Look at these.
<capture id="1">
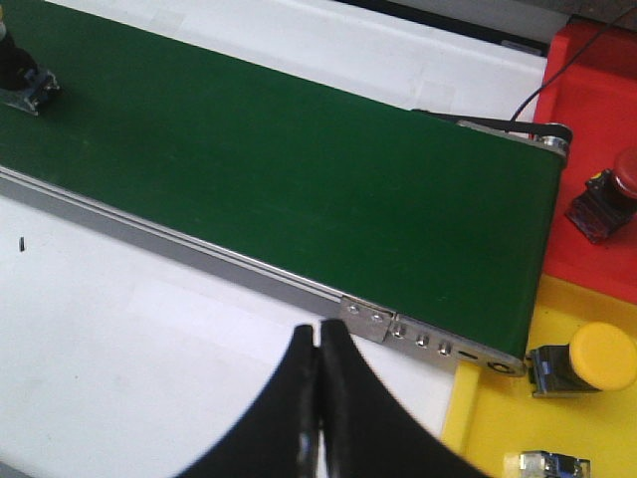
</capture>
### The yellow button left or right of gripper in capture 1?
right

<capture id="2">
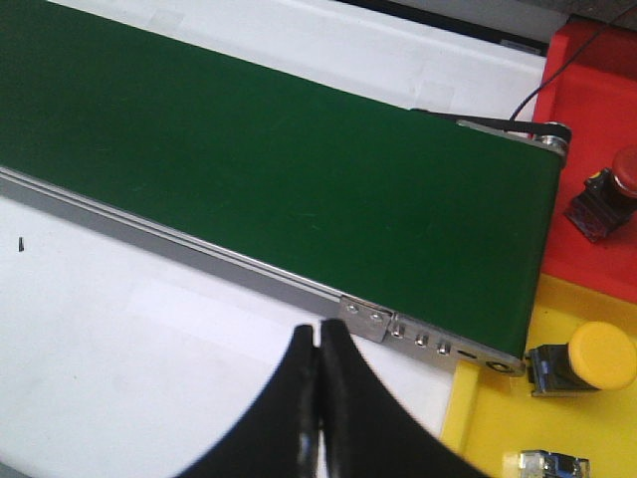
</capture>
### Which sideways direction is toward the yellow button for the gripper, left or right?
right

